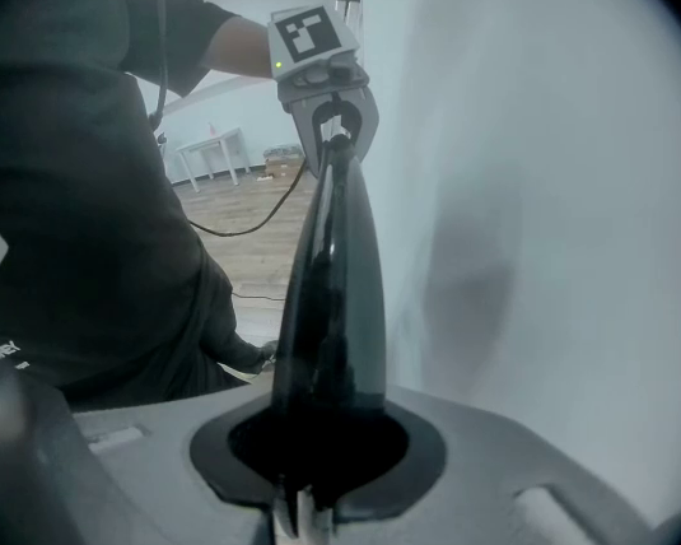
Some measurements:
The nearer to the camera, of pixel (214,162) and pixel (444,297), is pixel (444,297).
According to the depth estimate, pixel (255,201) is 6.9 feet from the camera.
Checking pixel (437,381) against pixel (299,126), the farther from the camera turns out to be pixel (437,381).
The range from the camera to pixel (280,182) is 7.9 feet.
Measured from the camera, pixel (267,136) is 8.1 feet away.
